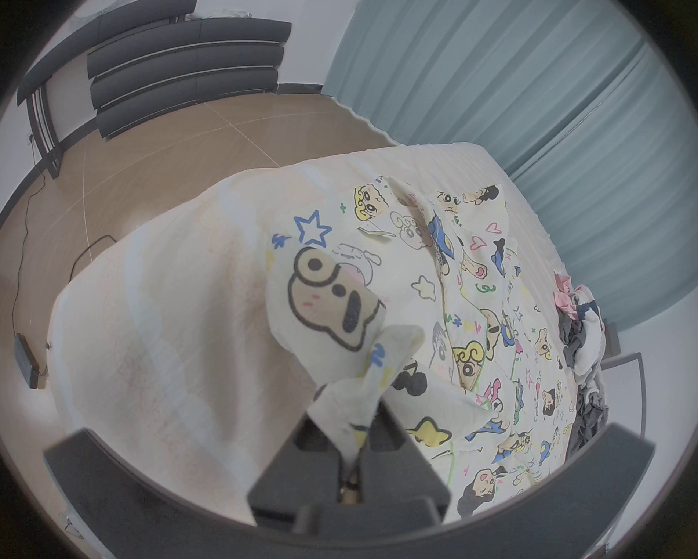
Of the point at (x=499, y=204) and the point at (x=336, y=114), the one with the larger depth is the point at (x=336, y=114).
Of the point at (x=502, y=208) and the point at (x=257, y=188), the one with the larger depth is the point at (x=502, y=208).
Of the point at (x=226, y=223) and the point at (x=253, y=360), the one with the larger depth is the point at (x=226, y=223).
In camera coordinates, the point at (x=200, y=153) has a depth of 594 millimetres.
